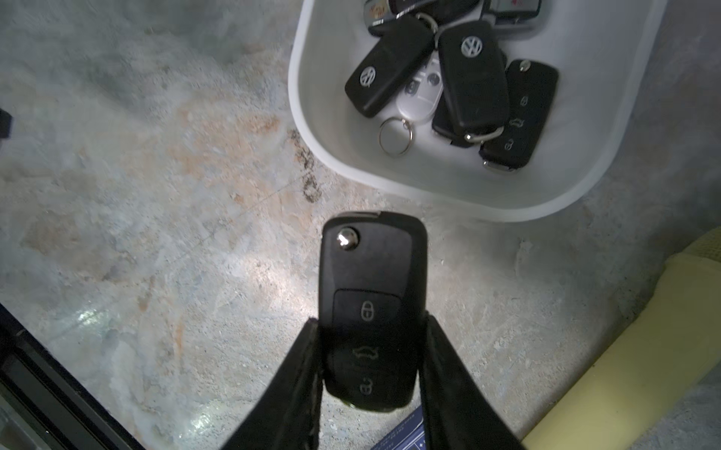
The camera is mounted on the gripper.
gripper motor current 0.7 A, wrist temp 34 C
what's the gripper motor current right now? The gripper motor current is 0.7 A.
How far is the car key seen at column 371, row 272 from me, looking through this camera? about 7.8 centimeters
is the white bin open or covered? open
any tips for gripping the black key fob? hold by the sides, avoid pressing buttons
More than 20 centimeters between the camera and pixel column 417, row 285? no
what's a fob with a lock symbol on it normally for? locking and unlocking a car
